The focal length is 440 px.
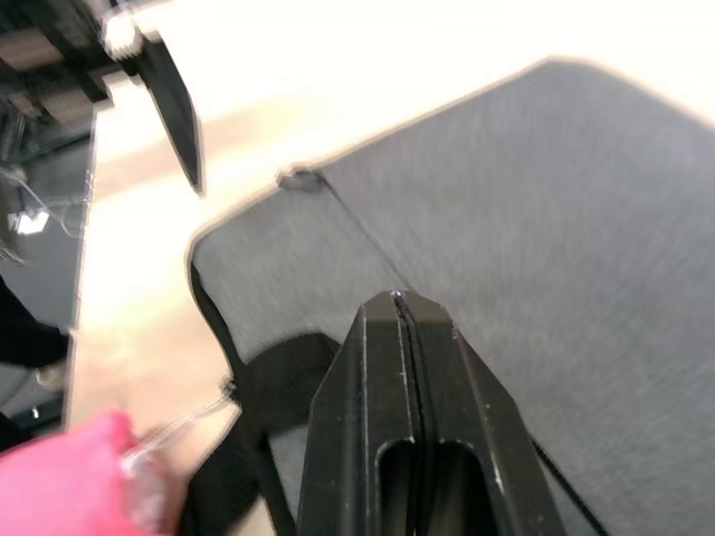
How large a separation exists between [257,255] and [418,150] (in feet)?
0.319

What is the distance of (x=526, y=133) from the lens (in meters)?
0.221

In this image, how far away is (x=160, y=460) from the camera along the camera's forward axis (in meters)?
0.188

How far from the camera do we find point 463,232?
0.186m

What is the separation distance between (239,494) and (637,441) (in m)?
0.143

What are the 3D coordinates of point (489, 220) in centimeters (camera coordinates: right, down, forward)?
(5.8, -1.9, 18.9)

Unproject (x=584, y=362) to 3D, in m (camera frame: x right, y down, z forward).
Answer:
(0.076, 0.033, 0.145)

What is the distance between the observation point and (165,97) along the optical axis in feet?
0.641

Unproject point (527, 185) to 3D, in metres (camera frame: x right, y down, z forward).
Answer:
(0.078, -0.035, 0.198)

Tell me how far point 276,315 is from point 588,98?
0.198 metres

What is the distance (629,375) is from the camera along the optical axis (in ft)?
0.461

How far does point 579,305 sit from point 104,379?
0.218 meters

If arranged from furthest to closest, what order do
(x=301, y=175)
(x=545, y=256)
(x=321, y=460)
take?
1. (x=301, y=175)
2. (x=545, y=256)
3. (x=321, y=460)

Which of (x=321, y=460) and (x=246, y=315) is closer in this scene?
(x=321, y=460)

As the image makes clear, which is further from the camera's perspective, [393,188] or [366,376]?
[393,188]

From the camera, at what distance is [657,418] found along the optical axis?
13.2 centimetres

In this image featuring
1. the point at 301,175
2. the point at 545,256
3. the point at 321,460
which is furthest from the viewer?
the point at 301,175

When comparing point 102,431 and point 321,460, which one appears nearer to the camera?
point 321,460

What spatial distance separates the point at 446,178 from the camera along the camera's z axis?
8.27 inches

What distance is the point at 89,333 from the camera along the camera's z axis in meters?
0.240

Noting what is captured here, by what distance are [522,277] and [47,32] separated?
21.1cm

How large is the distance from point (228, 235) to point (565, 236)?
0.520 ft

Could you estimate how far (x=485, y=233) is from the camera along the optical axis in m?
0.184
